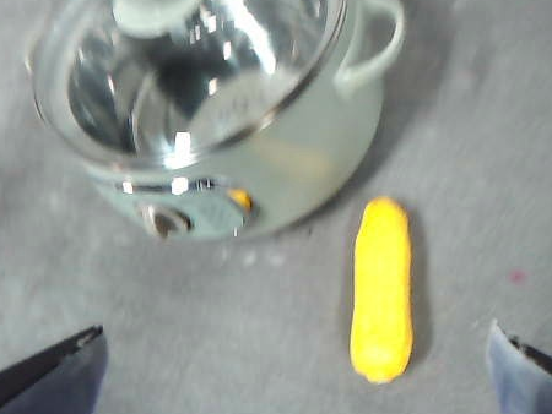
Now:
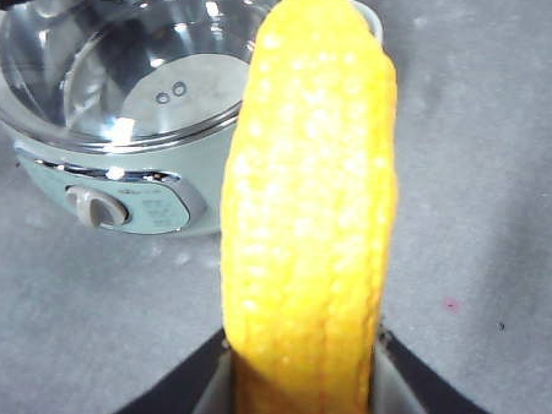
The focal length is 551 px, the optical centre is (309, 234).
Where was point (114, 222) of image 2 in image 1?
[179, 231]
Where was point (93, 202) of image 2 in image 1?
[157, 215]
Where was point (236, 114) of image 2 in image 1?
[274, 115]
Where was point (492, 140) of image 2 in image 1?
[546, 105]
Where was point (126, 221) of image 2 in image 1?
[190, 229]
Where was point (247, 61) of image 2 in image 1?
[292, 68]
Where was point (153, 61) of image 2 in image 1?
[209, 82]
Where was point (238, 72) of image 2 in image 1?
[285, 80]
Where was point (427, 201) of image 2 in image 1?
[482, 176]
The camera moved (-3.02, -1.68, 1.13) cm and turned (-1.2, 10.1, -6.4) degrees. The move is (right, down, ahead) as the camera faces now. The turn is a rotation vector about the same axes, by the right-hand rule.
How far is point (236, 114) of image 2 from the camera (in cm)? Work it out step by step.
In image 1: (274, 115)
Lens distortion: small
With the camera's turn undone = (274, 115) rotated by (1.2, -10.1, 6.4) degrees = (189, 91)
Shift in x = 189 − 236 = -47 px
Pixels from centre = 189 − 309 = -120 px
Depth = (focal length × move right − pixels from centre × move ahead) / shift = (551 × (-3.02) − (-120) × 1.13) / (-47) = (-1664.02 − (-135.6)) / (-47) = -1528.42 / (-47) = 32.5 cm
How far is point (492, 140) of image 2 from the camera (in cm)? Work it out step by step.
In image 1: (546, 105)
Lens distortion: small
With the camera's turn undone = (546, 105) rotated by (1.2, -10.1, 6.4) degrees = (451, 121)
Shift in x = 451 − 492 = -41 px
Pixels from centre = 451 − 309 = 142 px
Depth = (focal length × move right − pixels from centre × move ahead) / shift = (551 × (-3.02) − 142 × 1.13) / (-41) = (-1664.02 − 160.46) / (-41) = -1824.48 / (-41) = 44.5 cm
